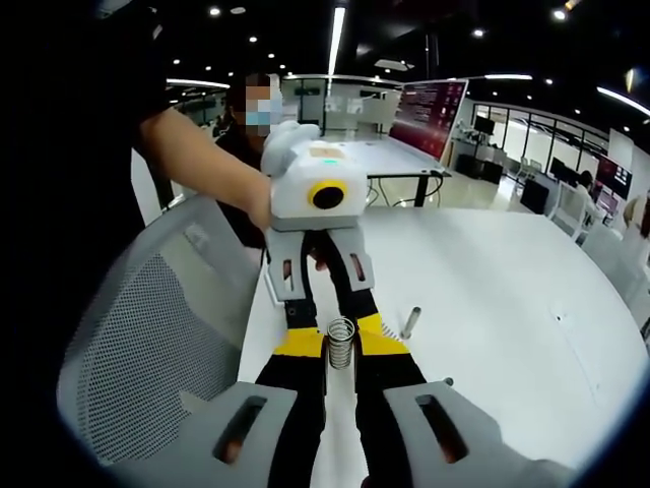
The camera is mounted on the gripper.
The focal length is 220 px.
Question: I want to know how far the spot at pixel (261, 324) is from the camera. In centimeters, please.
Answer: 27.9 centimeters

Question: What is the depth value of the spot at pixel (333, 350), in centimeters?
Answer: 11.9 centimeters

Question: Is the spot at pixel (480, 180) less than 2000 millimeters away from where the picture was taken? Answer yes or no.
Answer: no

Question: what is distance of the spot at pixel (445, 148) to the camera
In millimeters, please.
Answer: 422 millimeters

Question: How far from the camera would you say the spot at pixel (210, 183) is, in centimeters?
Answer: 21.3 centimeters

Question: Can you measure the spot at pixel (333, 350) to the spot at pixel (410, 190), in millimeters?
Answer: 3111 millimeters

